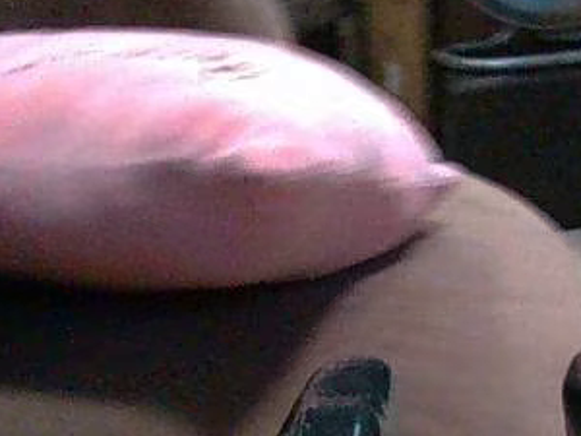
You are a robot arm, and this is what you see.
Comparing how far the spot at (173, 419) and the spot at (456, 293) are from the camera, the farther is the spot at (456, 293).
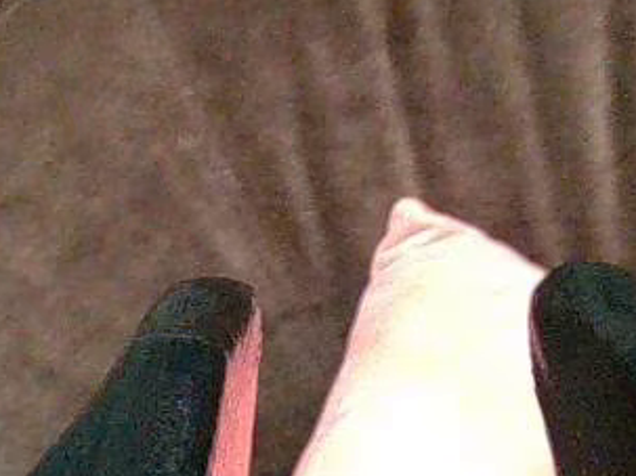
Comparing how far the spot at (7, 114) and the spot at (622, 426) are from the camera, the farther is the spot at (7, 114).
